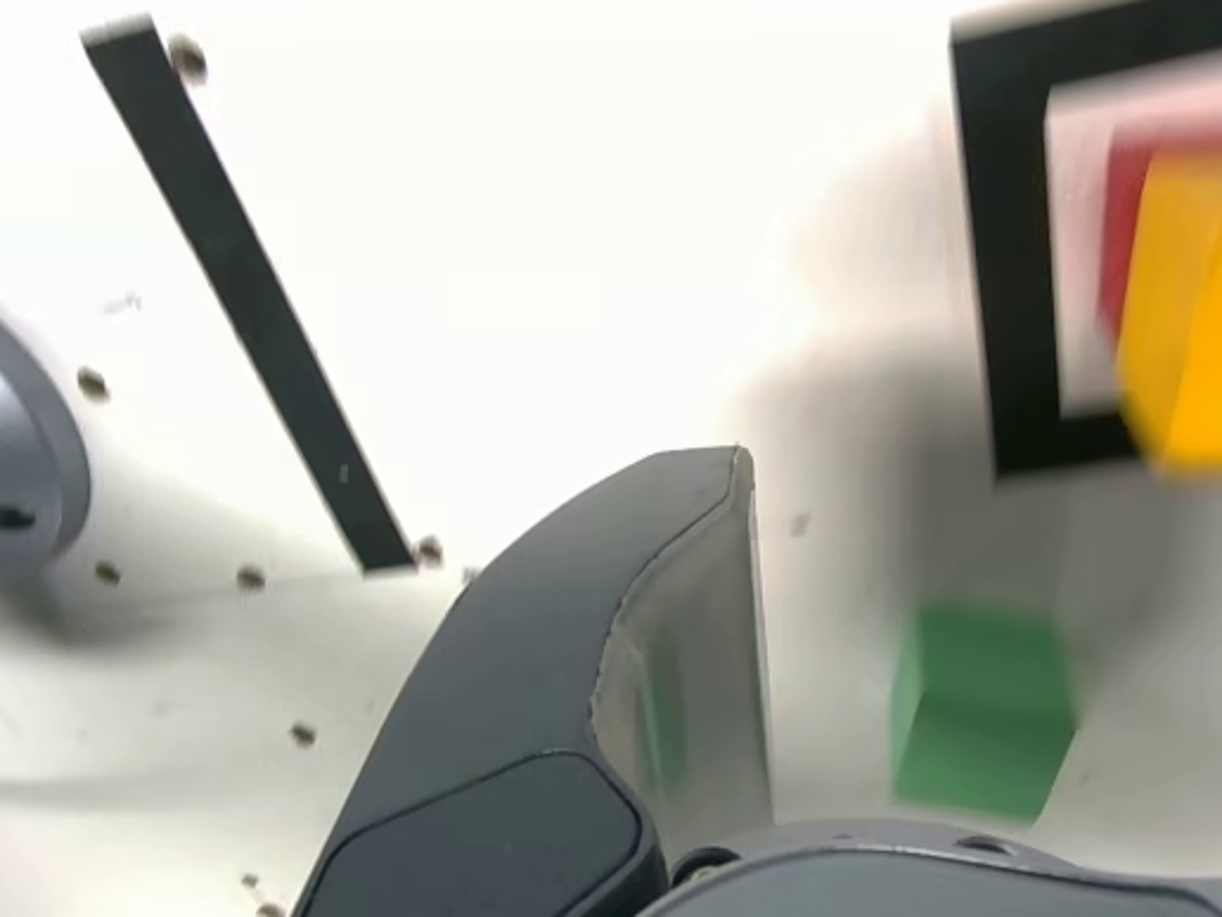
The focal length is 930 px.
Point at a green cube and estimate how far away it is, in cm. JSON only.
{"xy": [981, 712], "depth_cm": 22.9}
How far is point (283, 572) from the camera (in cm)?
28.8
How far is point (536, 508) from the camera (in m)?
0.261
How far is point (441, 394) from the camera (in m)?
0.246
